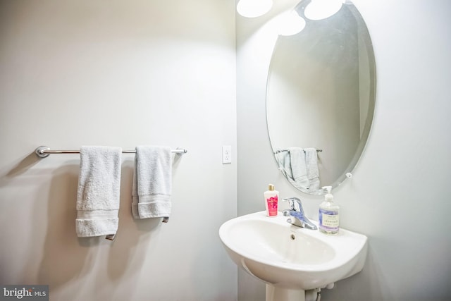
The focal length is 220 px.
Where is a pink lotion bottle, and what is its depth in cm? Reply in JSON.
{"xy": [271, 201], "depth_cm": 100.1}
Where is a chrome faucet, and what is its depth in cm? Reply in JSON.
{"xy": [297, 214], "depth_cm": 86.8}
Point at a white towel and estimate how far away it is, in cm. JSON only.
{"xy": [98, 191], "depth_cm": 85.0}
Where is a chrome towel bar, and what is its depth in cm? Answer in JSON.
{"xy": [47, 151], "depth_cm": 83.6}
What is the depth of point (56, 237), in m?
0.868
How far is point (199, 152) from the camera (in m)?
1.161
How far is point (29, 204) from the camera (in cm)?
83.7
